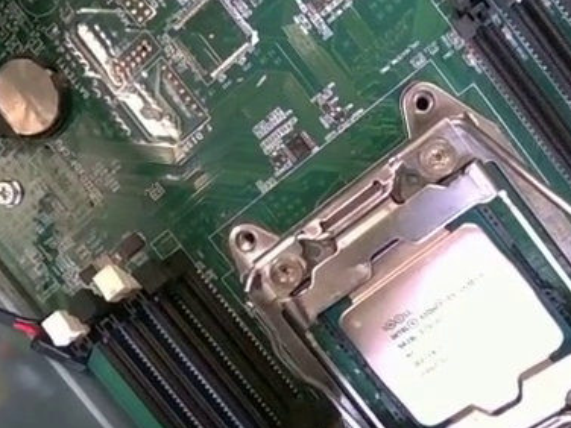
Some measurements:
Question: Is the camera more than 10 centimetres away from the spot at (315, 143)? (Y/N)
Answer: Y

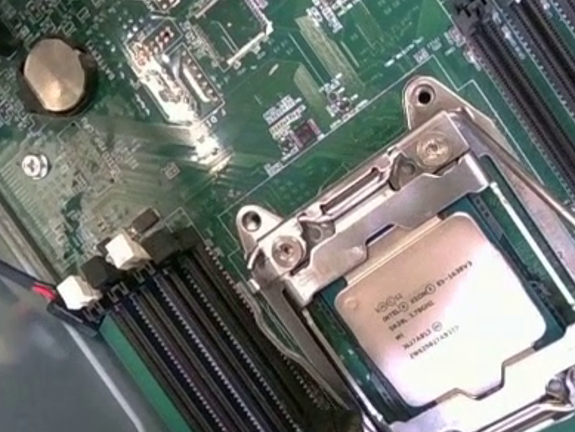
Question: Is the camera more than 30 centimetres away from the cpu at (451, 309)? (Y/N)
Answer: N

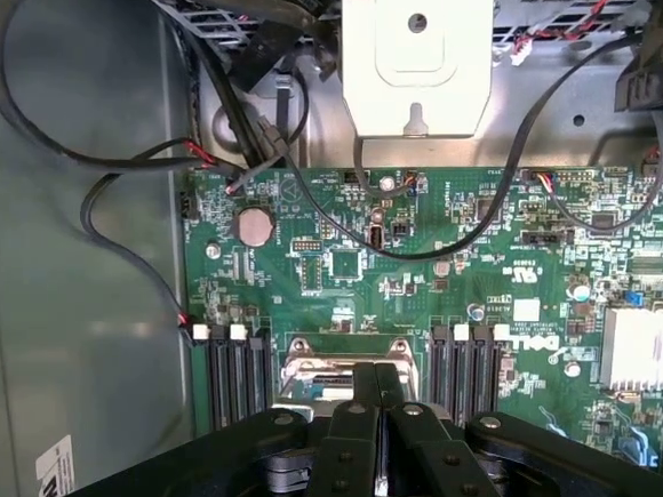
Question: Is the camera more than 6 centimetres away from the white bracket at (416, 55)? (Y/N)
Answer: Y

